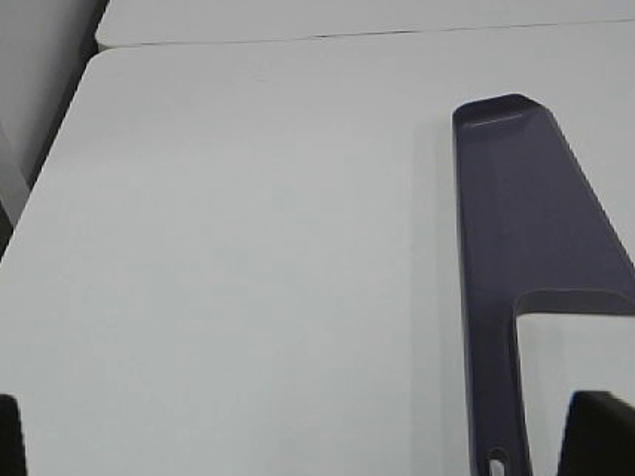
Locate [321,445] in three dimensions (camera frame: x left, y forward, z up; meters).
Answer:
(-0.002, 0.405, -0.115)

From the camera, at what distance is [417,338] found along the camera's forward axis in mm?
454

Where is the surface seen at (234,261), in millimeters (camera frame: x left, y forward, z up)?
(58, 505, -16)

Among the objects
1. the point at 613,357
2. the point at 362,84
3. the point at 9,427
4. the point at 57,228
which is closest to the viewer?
the point at 9,427

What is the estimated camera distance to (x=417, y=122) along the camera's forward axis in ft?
1.980

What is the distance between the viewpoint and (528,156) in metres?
0.567

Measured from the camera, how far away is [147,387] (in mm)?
436

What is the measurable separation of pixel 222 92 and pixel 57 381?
0.998 feet

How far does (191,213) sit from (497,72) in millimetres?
298

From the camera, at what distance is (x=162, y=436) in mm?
412

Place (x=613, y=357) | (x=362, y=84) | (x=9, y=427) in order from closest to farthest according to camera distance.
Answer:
(x=9, y=427), (x=613, y=357), (x=362, y=84)

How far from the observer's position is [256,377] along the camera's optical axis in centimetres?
43.8

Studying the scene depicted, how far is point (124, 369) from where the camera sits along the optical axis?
0.446m

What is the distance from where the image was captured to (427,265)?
0.495 meters

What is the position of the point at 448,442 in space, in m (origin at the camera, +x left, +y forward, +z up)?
(-0.072, 0.404, -0.112)

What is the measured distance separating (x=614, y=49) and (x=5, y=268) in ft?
1.759

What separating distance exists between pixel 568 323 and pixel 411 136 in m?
0.205

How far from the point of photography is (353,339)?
0.455 m

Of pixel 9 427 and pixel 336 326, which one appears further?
pixel 336 326

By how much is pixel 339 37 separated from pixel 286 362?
1.206 ft

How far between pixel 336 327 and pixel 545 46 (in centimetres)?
36.2

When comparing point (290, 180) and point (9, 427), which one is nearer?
point (9, 427)

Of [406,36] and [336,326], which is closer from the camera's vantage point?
[336,326]
